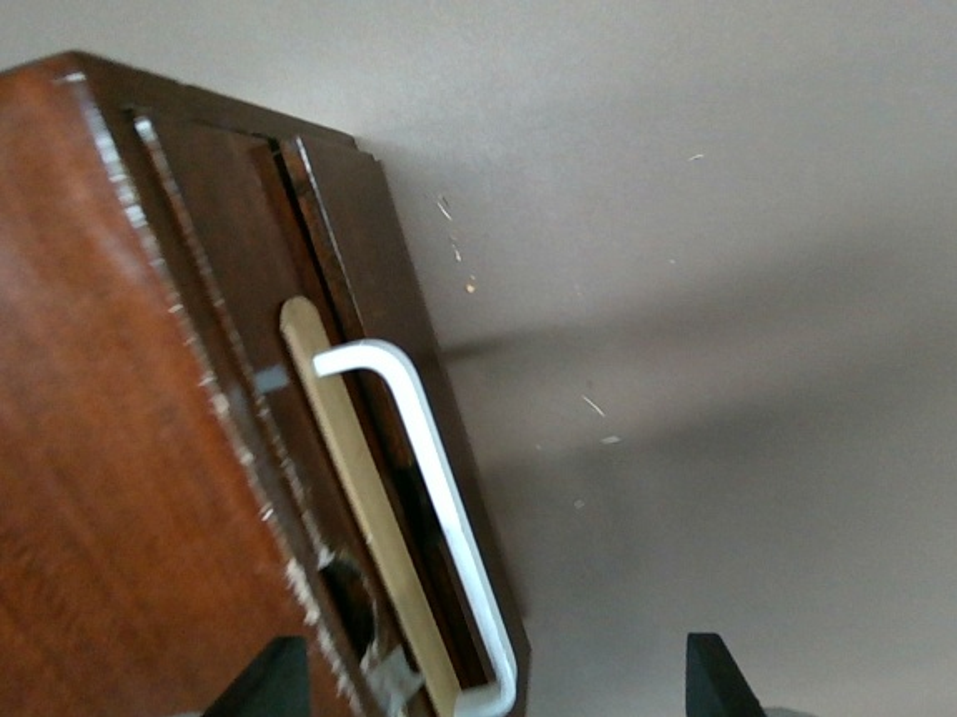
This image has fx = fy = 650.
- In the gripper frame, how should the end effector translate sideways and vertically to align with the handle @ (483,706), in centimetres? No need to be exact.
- 1 cm left, 6 cm down
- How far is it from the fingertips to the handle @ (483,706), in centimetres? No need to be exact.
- approx. 11 cm
